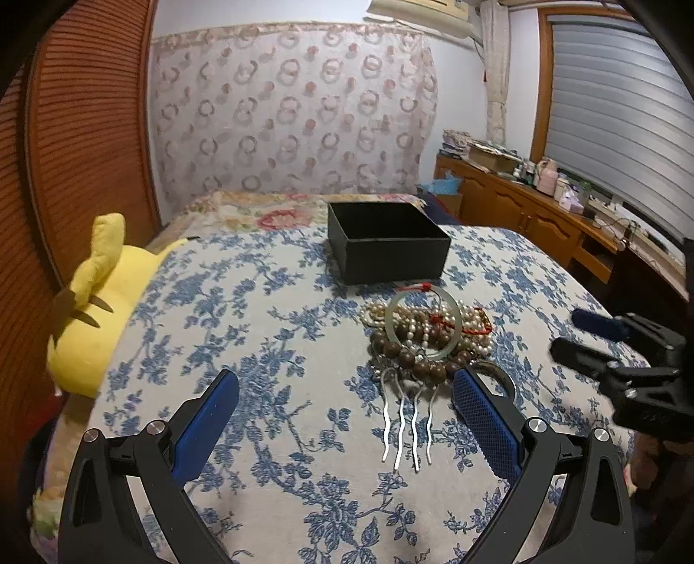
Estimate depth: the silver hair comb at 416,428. Around 17.3 cm.
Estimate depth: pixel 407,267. Around 30.6 cm.
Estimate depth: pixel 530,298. Around 30.7 cm.
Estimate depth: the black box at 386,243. Around 27.8 cm.
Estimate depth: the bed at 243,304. Around 26.9 cm.
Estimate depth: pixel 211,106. Around 144.9 cm.
